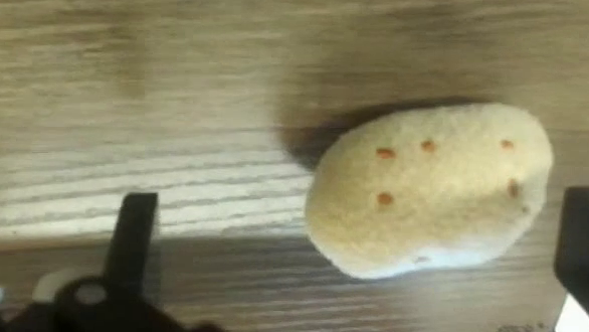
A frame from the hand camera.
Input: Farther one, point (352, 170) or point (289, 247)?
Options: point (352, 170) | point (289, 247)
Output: point (289, 247)
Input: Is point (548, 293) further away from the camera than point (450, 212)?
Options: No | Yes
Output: Yes
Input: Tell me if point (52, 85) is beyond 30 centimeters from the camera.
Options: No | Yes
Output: No
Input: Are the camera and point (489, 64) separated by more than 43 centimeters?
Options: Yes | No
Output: No
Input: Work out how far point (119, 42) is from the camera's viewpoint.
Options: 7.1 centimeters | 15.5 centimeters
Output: 15.5 centimeters
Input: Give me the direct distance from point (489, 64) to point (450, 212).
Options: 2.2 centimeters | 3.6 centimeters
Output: 3.6 centimeters
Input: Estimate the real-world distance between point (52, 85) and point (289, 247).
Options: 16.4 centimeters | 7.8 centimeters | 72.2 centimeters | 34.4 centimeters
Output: 7.8 centimeters
